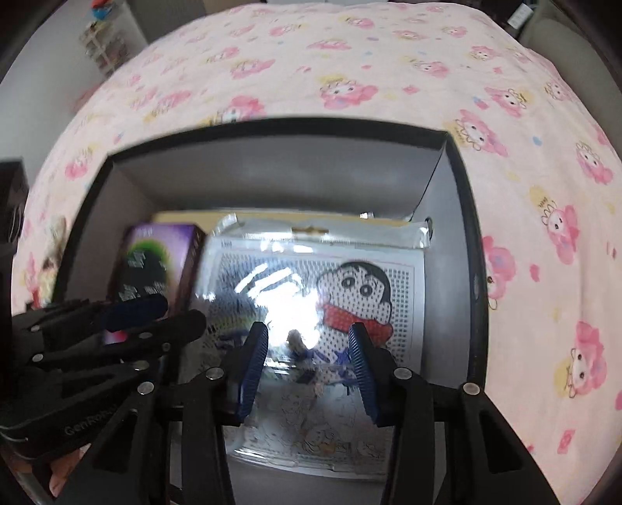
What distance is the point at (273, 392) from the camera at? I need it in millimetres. 143 millimetres
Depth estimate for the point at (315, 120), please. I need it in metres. 0.133 metres
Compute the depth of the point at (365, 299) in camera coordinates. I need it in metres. 0.156 metres
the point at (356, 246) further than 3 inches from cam yep
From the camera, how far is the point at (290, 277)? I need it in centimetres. 16.9 centimetres
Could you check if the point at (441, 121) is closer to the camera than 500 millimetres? yep
